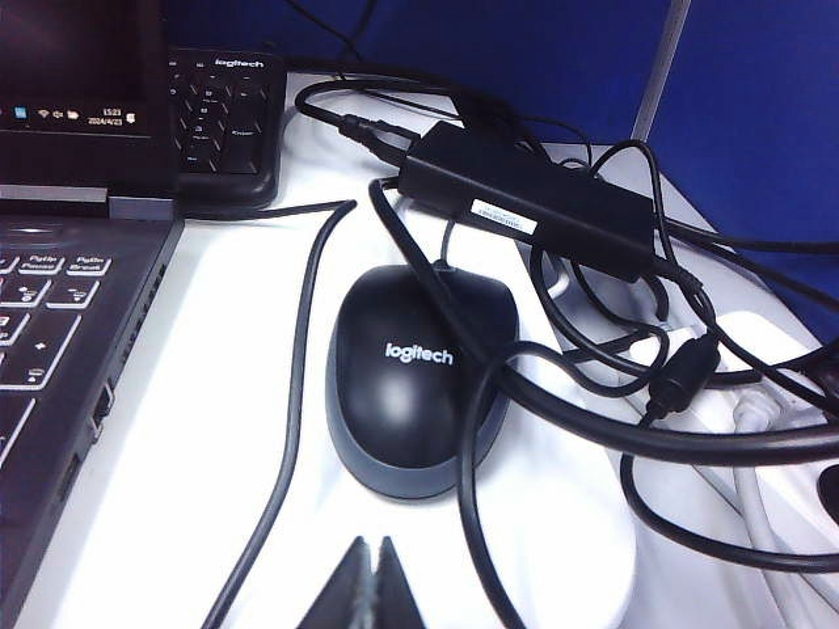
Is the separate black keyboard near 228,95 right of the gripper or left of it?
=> left
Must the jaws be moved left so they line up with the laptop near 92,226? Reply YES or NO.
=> YES
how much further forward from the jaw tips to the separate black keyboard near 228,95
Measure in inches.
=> 11.2 inches
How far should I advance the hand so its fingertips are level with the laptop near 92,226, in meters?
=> 0.154 meters
